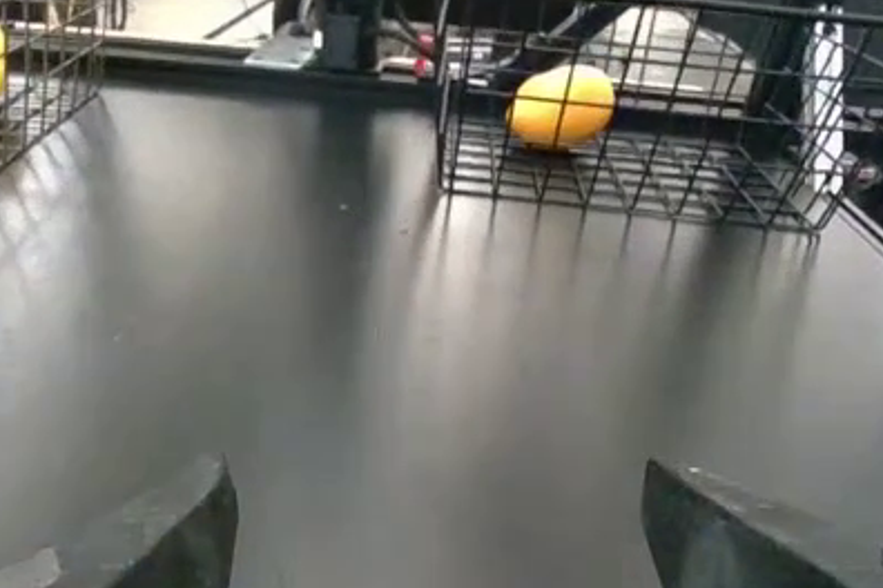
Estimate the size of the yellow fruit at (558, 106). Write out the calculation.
Actual size ≈ 6.7 cm
Edges: (511, 106), (612, 106)
Apparent size = 612 − 511 = 101 px
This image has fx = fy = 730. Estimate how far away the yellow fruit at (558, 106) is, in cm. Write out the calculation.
Distance = focal length × actual size / apparent size = 730 × 6.7 / 101 = 48.4 cm
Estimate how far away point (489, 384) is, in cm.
29.3
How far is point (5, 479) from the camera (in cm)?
23.0
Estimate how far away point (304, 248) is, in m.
0.38
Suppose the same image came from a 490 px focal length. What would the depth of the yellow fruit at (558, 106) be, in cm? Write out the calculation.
Distance = focal length × actual size / apparent size = 490 × 6.7 / 101 = 32.5 cm
